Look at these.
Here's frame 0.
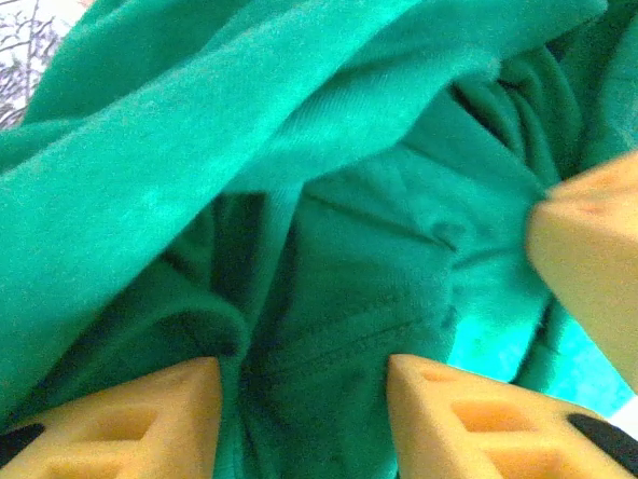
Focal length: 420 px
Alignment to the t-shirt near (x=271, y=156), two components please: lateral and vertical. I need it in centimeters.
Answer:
Left: 0.6 cm, up: 4.9 cm.
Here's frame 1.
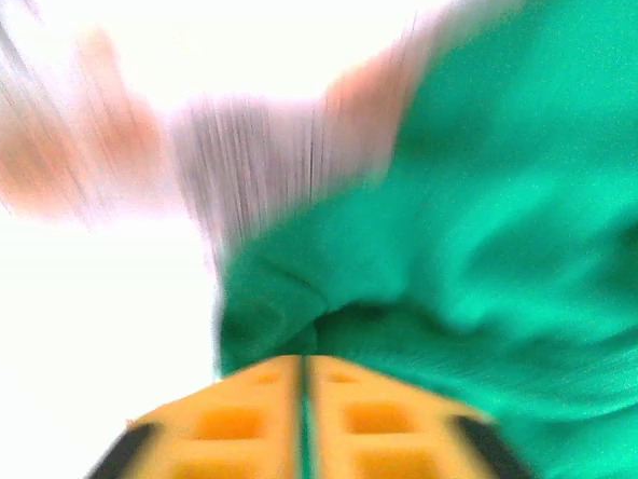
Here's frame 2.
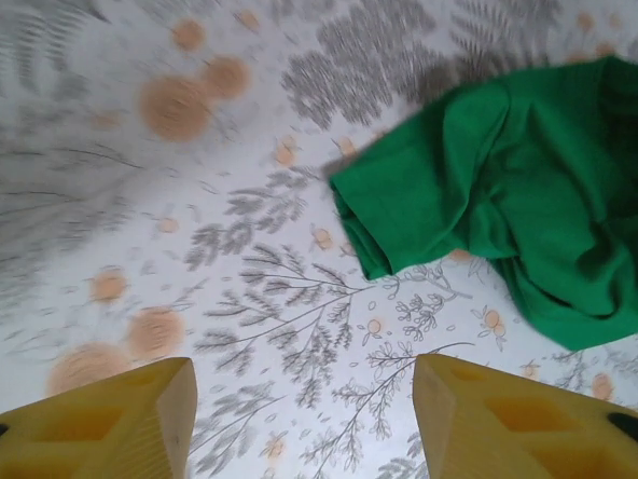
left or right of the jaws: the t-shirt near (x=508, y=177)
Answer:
Right.
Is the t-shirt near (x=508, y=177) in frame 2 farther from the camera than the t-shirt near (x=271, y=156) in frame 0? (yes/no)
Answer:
Yes.
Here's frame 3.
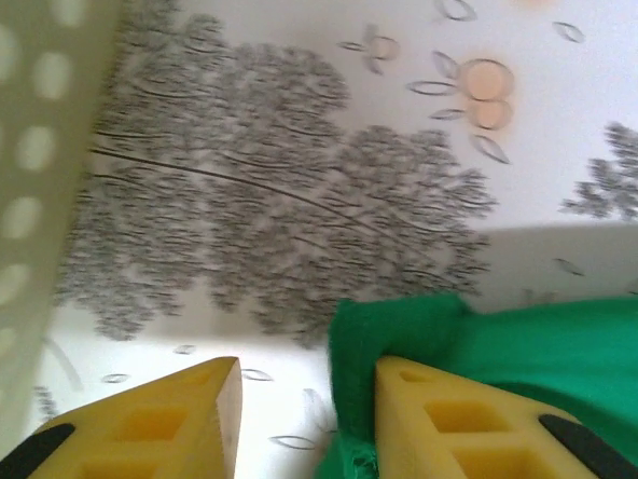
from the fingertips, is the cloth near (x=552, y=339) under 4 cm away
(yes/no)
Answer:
No.
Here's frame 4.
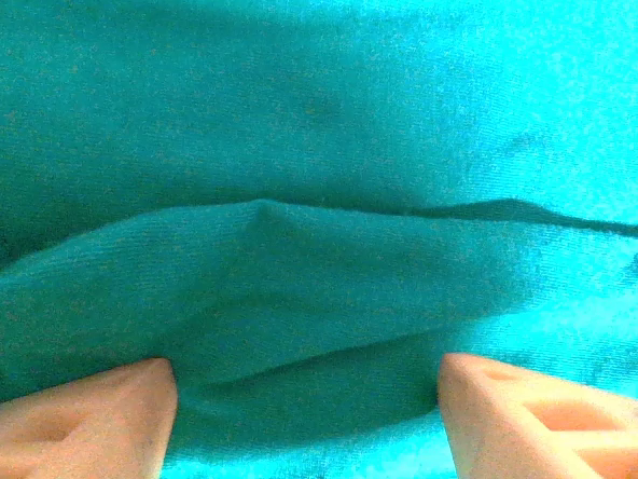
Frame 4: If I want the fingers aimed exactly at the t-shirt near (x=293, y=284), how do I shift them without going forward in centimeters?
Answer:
Left: 0.2 cm, up: 2.2 cm.
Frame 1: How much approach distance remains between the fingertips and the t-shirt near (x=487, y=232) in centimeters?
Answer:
9.3 cm.
